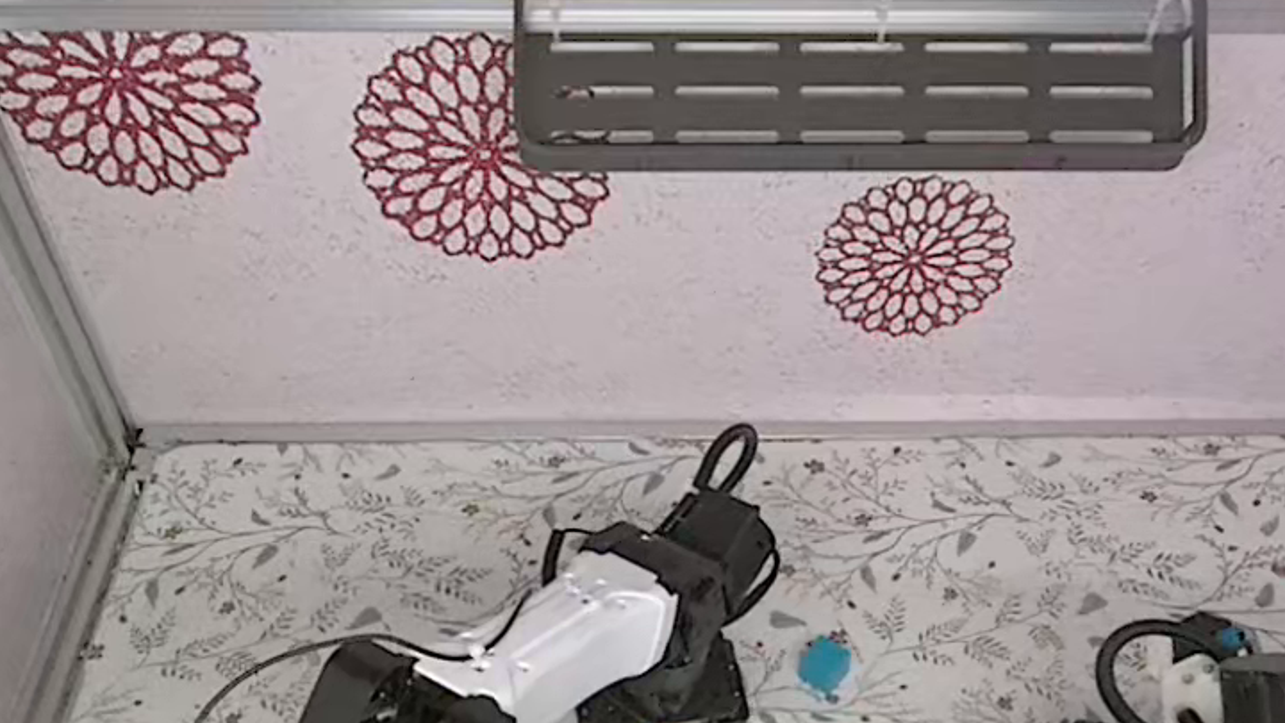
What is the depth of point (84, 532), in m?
1.235
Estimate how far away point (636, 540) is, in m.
0.781
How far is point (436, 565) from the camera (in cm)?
114.3
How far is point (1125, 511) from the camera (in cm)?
118.7
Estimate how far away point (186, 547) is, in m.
1.162
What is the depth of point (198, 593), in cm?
112.5
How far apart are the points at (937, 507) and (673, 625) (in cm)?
49.7
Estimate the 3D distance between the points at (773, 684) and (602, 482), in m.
0.263
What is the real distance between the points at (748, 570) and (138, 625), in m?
0.548
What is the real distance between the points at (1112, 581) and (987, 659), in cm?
14.6
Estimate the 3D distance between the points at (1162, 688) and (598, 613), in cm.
36.3
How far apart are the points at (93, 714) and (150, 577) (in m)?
0.139
